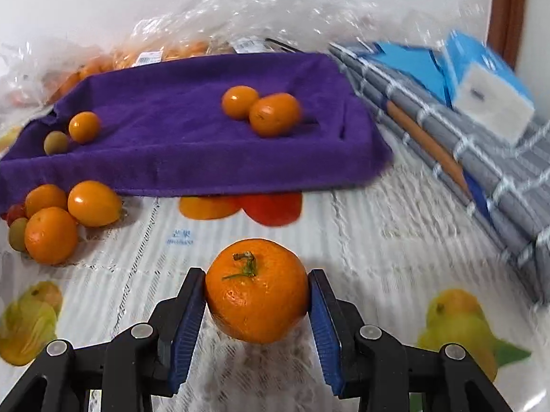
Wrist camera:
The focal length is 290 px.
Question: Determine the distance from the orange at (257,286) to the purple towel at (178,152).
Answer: 0.112 metres

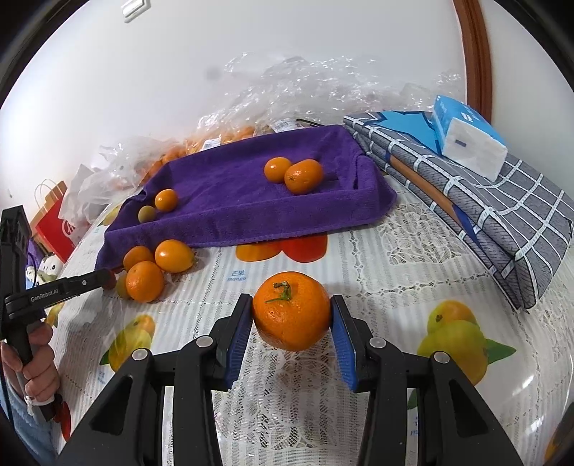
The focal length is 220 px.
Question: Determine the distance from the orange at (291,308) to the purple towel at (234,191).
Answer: 0.209 metres

